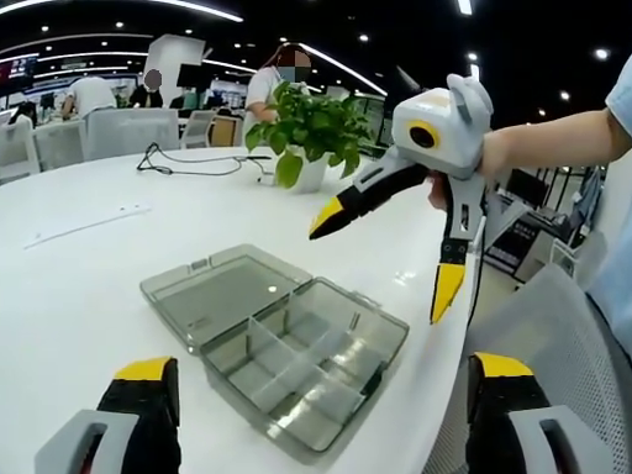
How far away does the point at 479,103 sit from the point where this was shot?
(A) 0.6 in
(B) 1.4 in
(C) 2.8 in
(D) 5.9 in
(D)
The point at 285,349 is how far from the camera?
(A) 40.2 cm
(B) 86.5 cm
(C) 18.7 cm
(C)
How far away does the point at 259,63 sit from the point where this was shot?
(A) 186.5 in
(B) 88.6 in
(A)
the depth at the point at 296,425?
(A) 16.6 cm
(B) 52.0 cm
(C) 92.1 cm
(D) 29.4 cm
(A)
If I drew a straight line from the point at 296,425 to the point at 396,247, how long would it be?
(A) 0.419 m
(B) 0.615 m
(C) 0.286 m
(A)
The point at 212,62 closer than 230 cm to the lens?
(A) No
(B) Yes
(A)
